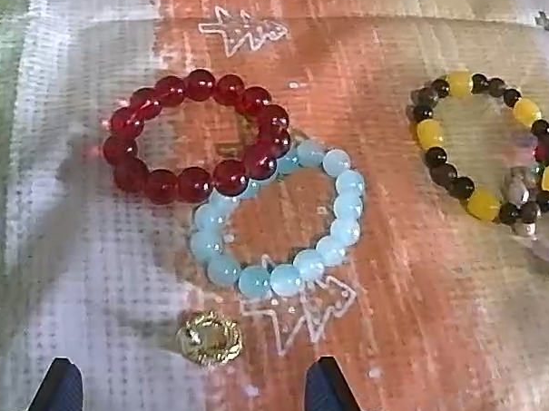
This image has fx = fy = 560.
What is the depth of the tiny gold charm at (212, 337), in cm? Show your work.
Physical size ≈ 2.2 cm
Opposite edges: (179, 344), (240, 332)
Size in the image = √((240 - 179)² + (344 - 332)²) = 62 px
Depth = focal length · physical size / size in the image = 560 · 2.2 / 62 = 19.9 cm
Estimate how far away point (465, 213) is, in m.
0.218
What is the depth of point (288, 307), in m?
0.198
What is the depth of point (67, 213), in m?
0.207
